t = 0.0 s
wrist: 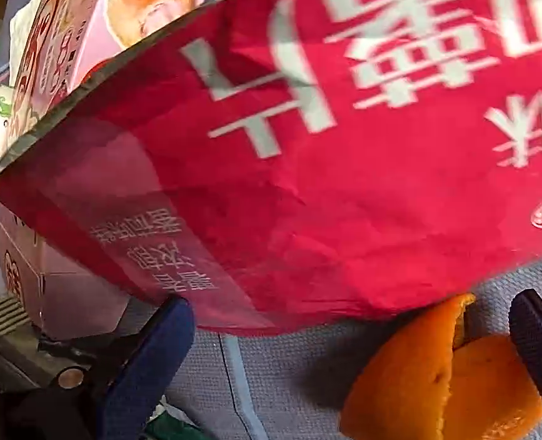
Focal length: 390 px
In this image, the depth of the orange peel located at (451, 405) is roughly 0.087 m.
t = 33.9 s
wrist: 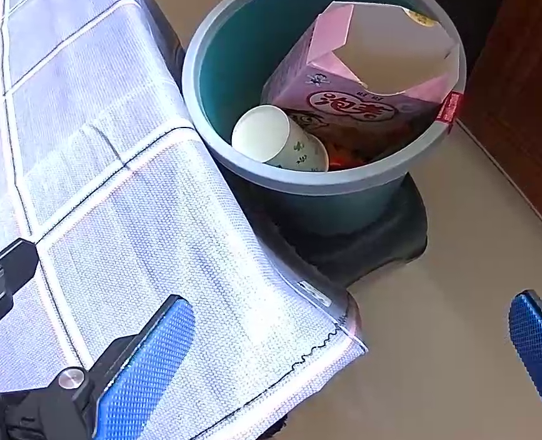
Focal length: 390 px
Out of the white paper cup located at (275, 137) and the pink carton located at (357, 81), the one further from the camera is the white paper cup.
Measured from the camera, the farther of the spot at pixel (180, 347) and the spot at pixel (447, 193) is the spot at pixel (447, 193).
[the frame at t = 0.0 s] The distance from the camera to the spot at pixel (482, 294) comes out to 0.111 m.
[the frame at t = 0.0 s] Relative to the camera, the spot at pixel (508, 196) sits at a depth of 0.066 m.
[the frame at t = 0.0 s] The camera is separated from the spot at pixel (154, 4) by 0.125 m.
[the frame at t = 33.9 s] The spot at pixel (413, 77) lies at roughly 0.261 m from the camera.
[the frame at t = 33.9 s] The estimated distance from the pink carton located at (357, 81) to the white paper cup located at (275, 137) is 0.086 m.
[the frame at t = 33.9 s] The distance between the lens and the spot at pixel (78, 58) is 0.261 m.
